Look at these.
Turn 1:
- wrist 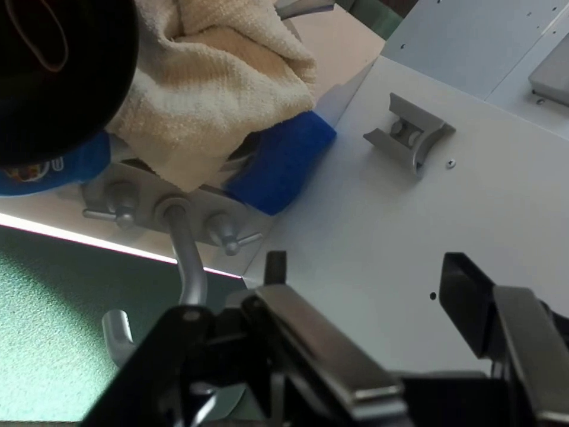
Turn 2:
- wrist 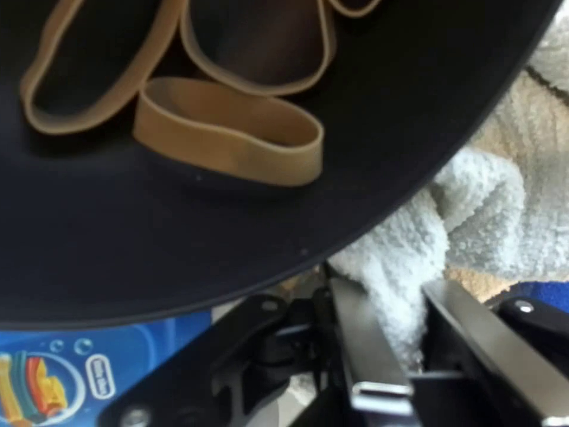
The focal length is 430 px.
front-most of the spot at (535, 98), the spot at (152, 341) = spot at (535, 98)
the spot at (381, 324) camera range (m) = 0.112
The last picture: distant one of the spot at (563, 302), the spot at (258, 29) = spot at (563, 302)
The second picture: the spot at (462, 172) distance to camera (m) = 0.117
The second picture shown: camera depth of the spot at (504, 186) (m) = 0.122
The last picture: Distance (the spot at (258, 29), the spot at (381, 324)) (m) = 0.093
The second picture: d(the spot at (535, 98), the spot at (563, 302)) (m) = 0.092
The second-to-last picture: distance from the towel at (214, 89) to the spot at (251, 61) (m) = 0.040
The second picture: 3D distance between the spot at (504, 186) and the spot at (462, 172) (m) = 0.015
